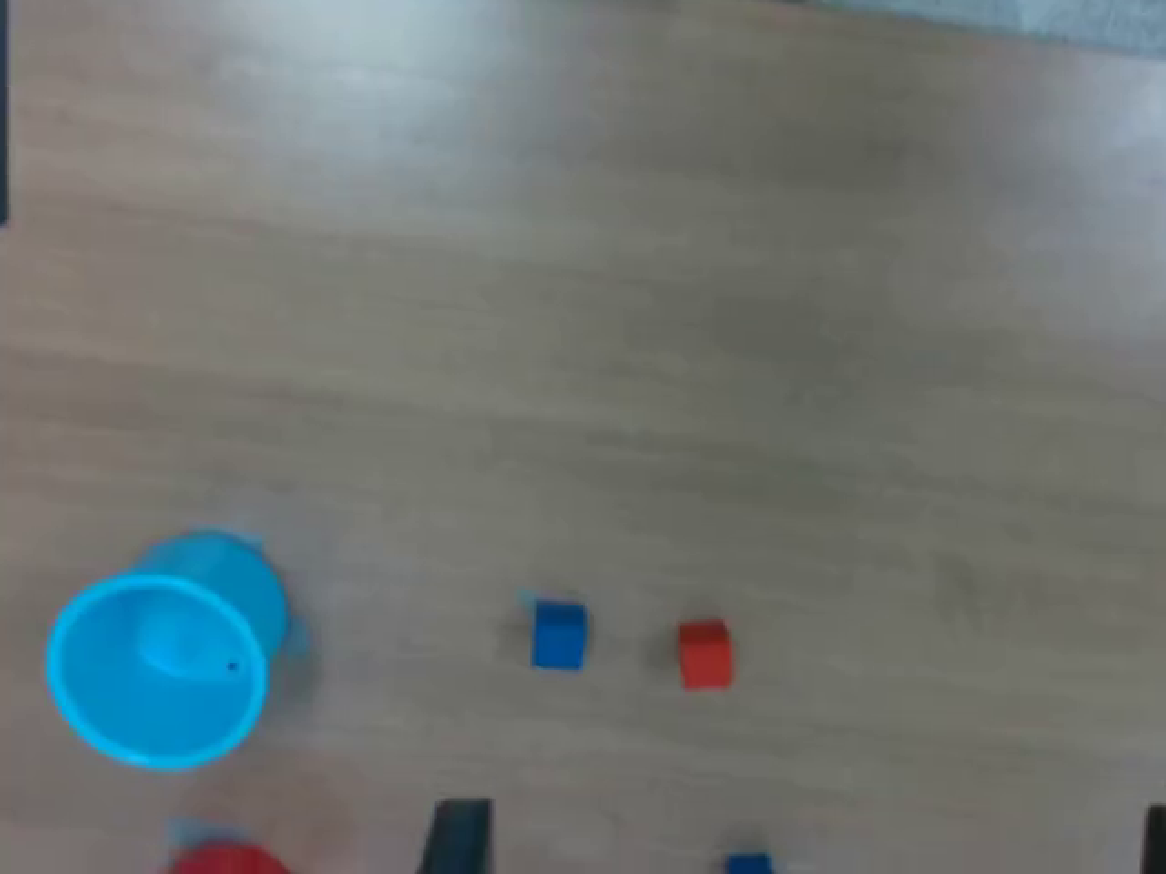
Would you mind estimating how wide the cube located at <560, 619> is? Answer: Close to 26 mm.
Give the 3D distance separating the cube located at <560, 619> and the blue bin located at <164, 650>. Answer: My estimate is 208 mm.
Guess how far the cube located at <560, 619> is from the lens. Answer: Depth: 566 mm.
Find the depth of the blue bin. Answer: 586 mm or so.
